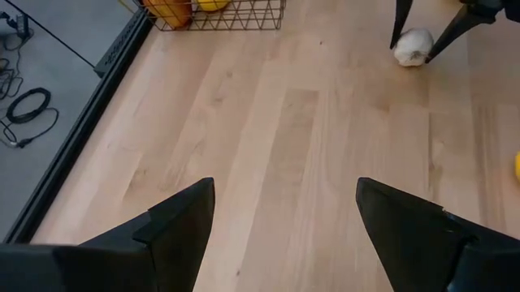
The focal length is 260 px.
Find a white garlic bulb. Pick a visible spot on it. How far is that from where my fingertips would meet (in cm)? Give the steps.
Where the fingertips would meet: at (286, 194), depth ≈ 11.0 cm
White garlic bulb: at (414, 45), depth ≈ 33.6 cm
Ahead = object depth − fingertip depth = 33.6 − 11.0 = 22.6 cm
Right of the fingertips ≈ 18.6 cm
Down from the fingertips ≈ -15.3 cm
Distance = √(ahead² + right² + down²) = √(22.6² + 18.6² + (-15.3)²) = 33.0 cm
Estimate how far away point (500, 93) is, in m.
0.324
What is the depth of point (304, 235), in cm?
29.5
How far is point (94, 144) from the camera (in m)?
0.412
